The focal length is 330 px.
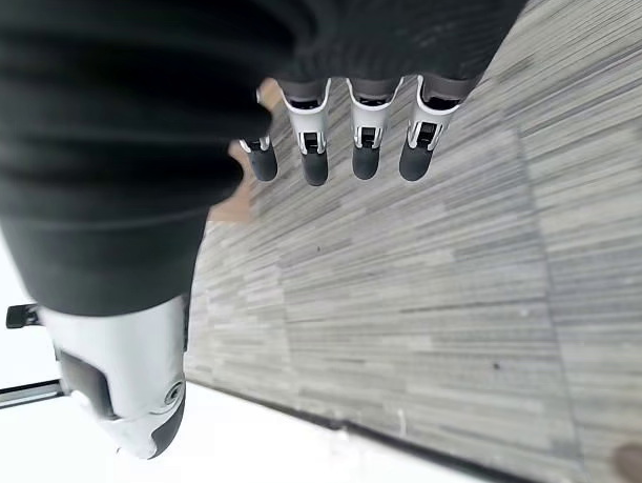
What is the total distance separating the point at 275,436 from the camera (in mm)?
999

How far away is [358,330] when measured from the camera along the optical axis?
0.94m

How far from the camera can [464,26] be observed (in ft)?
0.24

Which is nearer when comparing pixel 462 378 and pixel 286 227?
pixel 462 378

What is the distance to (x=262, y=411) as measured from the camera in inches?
49.03

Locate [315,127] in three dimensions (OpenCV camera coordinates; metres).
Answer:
(-0.002, -0.050, 0.148)

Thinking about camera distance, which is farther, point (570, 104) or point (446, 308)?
point (446, 308)

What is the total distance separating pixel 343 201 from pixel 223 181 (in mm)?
924

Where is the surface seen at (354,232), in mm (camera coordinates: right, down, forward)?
(96, -26, 945)

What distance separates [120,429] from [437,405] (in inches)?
31.91

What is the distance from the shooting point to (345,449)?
851 millimetres

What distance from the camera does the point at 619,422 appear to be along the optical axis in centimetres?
51.3

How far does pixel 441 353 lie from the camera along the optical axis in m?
0.74

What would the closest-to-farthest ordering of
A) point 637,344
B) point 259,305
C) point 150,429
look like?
point 150,429 → point 637,344 → point 259,305

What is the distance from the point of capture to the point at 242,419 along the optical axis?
3.931 feet

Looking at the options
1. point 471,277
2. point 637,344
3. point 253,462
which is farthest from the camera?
point 253,462

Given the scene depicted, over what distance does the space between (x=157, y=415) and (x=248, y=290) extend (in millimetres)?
1439

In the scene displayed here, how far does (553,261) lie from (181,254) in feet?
2.19

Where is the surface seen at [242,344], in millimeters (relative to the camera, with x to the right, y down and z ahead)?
(-377, 495, 1538)

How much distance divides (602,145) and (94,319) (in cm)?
68.8

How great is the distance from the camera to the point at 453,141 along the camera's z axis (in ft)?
2.36

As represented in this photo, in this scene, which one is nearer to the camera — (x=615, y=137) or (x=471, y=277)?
(x=615, y=137)

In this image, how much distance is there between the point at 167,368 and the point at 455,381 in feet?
2.52
